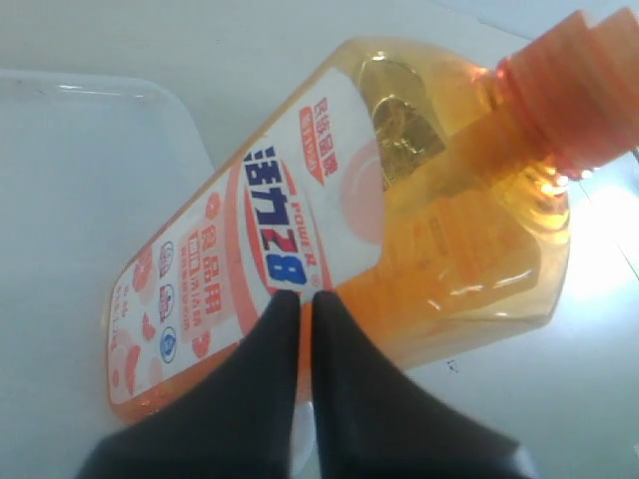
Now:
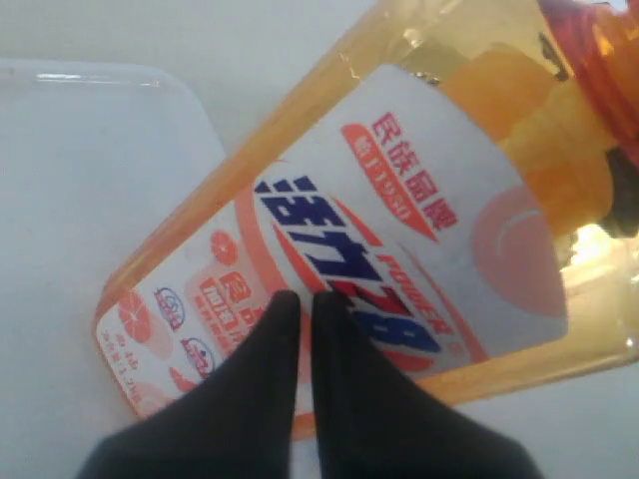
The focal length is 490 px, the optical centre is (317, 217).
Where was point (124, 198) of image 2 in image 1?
[117, 195]
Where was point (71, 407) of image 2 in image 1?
[59, 374]
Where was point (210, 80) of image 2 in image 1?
[203, 93]
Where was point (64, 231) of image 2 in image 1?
[61, 222]
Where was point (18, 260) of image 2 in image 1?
[20, 245]
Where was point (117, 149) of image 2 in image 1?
[113, 152]
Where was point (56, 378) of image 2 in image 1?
[47, 348]
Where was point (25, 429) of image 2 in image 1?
[17, 390]
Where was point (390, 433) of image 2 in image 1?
on the gripper
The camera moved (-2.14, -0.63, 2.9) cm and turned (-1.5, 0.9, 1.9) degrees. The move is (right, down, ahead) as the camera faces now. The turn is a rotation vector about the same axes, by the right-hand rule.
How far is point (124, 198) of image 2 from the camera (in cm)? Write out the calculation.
In image 1: (117, 195)
Lens distortion: small
With the camera's turn undone = (117, 195) rotated by (1.5, -0.9, -1.9) degrees = (107, 189)
Parallax in x = 107 − 124 = -17 px
Pixels from centre = 107 − 317 = -210 px
Depth = (focal length × move right − pixels from centre × move ahead) ÷ parallax = (490 × (-2.14) − (-210) × 2.9) ÷ (-17) = (-1048.6 − (-609)) ÷ (-17) = -439.6 ÷ (-17) = 25.9 cm
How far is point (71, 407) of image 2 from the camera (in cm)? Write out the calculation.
In image 1: (59, 374)
Lens distortion: small
With the camera's turn undone = (59, 374) rotated by (1.5, -0.9, -1.9) degrees = (56, 370)
Parallax in y = 370 − 407 = -37 px
Pixels from centre = 370 − 217 = 153 px
Depth = (focal length × move down − pixels from centre × move ahead) ÷ parallax = (490 × (-0.63) − 153 × 2.9) ÷ (-37) = (-308.7 − 443.7) ÷ (-37) = -752.4 ÷ (-37) = 20.3 cm
